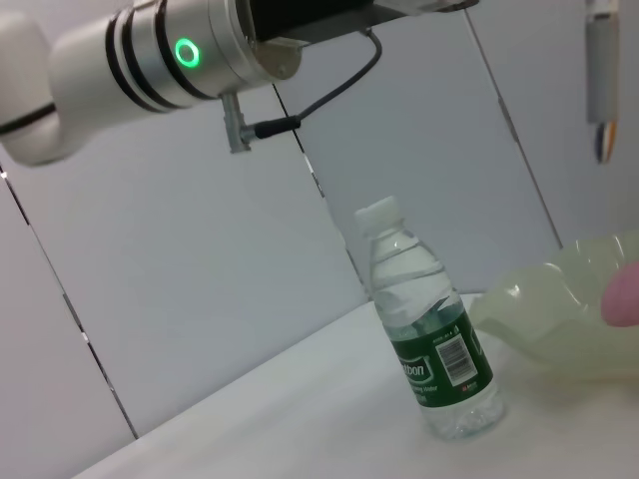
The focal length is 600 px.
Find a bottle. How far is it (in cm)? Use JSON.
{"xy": [420, 308], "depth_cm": 41.4}
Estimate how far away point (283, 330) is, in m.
0.904
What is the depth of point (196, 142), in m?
0.879
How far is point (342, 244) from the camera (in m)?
0.966
